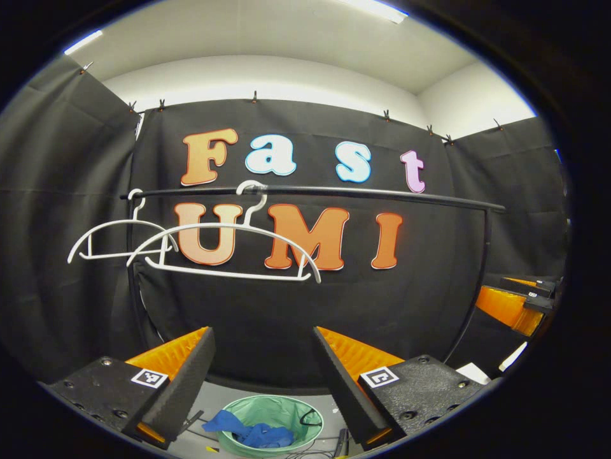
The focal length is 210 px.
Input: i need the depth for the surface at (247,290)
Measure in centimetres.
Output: 85.2
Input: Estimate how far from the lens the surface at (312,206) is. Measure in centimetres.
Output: 84.0
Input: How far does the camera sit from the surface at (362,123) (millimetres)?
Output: 840
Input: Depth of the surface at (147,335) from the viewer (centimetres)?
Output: 72.9
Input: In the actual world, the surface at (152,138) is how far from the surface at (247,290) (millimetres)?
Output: 1067
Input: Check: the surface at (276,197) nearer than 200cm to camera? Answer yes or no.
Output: yes
